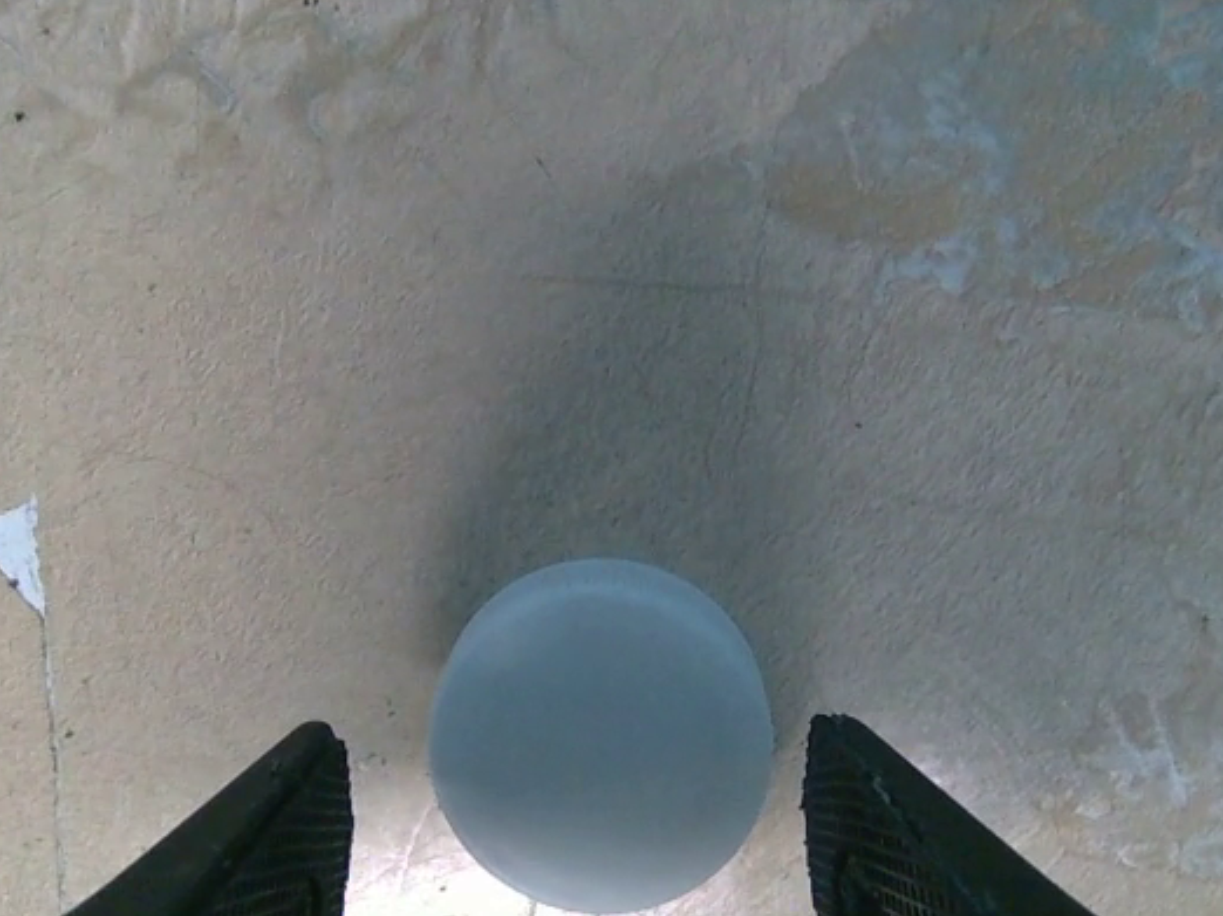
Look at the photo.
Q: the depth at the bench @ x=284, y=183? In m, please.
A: Close to 0.111 metres.
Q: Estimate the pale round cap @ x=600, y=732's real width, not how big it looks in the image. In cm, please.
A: The pale round cap @ x=600, y=732: about 3.8 centimetres.
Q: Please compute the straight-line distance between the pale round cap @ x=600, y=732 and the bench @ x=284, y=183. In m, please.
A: That's roughly 0.074 metres.
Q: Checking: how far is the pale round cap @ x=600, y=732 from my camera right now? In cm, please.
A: It's 9.8 centimetres away.
